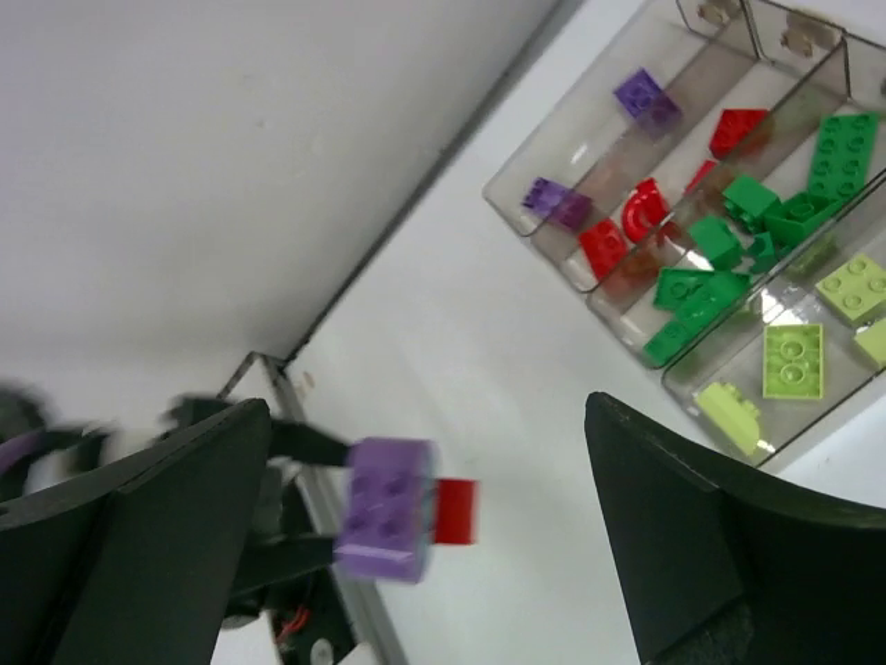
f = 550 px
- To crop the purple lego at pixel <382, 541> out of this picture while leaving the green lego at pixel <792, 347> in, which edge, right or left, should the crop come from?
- Left.
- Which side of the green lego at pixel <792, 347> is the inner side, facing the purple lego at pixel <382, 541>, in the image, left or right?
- Left.
